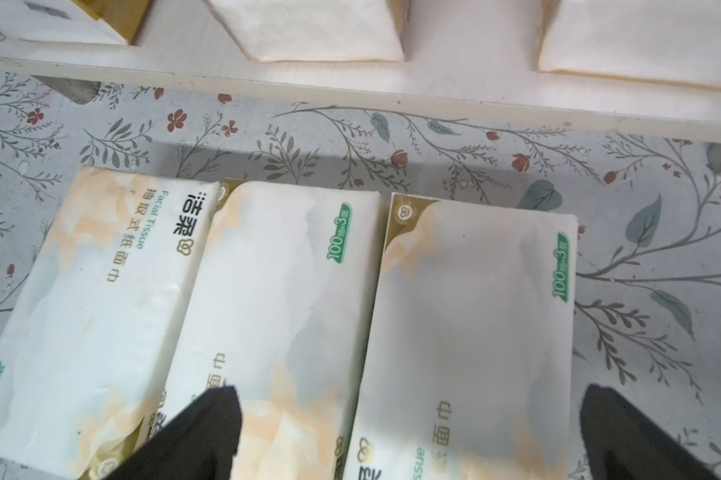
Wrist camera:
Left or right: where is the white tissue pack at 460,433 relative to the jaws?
right

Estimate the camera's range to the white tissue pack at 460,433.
about 14.3 cm

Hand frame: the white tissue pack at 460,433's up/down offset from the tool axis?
down: 5.1 cm

